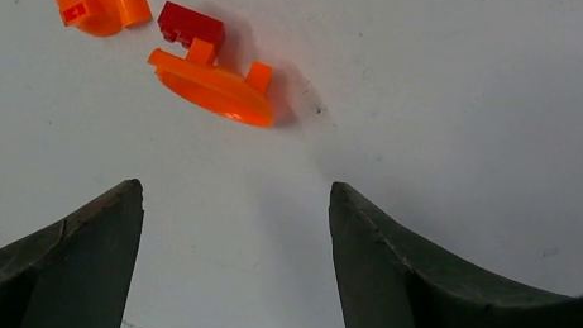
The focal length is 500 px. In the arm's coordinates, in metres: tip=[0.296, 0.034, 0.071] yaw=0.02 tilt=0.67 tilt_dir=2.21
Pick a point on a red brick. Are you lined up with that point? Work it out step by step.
Red brick: pixel (191, 23)
Going straight down, the gripper lands at: (302, 129)
Gap right in the picture ≈ -0.040 m
Gap up in the picture ≈ 0.043 m
Picture right, in the arm's axes = (cos(yaw), sin(yaw)) = (cos(0.02), sin(0.02)) = (1.000, 0.020)
Picture up, in the arm's axes = (-sin(yaw), cos(yaw)) = (-0.020, 1.000)
Move = gap right * picture right + gap up * picture up = -0.040 * (1.000, 0.020) + 0.043 * (-0.020, 1.000) = (-0.041, 0.042) m
Target = tip + move = (0.296, 0.034) + (-0.041, 0.042) = (0.255, 0.076) m
Distance to move = sqrt((-0.041)^2 + 0.042^2) = 0.059 m
Lined up (within 0.02 m)? 0.059 >= 0.02, so no
